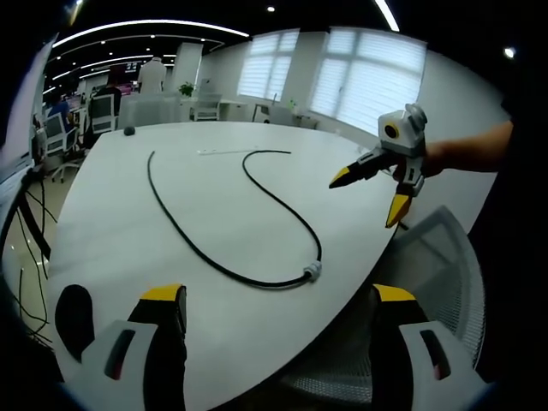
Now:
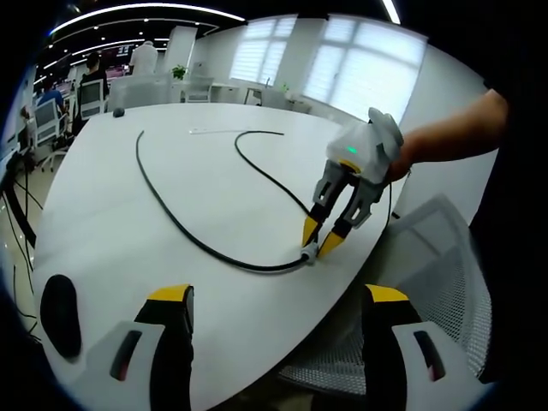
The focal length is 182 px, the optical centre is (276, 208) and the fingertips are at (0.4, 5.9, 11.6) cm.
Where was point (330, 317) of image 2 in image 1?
[332, 329]
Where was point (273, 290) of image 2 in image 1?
[277, 305]
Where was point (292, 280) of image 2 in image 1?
[295, 295]
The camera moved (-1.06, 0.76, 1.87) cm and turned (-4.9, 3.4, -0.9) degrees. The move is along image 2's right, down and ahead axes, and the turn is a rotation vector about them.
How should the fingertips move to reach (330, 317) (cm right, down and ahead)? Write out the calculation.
Same point in image 1: (332, 329)
Lens distortion: too large to triangulate
Depth: about 21.6 cm
Right of the camera: about 7.6 cm
Down from the camera: about 15.5 cm
Offset = (right, down, depth) - fingertips = (7.6, 15.5, 21.6) - (0.4, 5.9, 11.6) = (7.2, 9.6, 10.0) cm
Would closing now pinch that exact spot? no
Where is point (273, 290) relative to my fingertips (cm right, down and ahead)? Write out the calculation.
Same point in image 1: (277, 305)
Lens distortion: small
Without the rotation = (277, 305) rotated by (4.9, -3.4, 0.9) degrees = (265, 286)
Shift in x = 265 - 273 = -8 px, too small to triangulate
Depth: about 20.2 cm
Right of the camera: about -0.4 cm
Down from the camera: about 9.9 cm
Offset = (right, down, depth) - fingertips = (-0.4, 9.9, 20.2) - (0.4, 5.9, 11.6) = (-0.8, 4.0, 8.6) cm
Would closing now pinch that exact spot? no
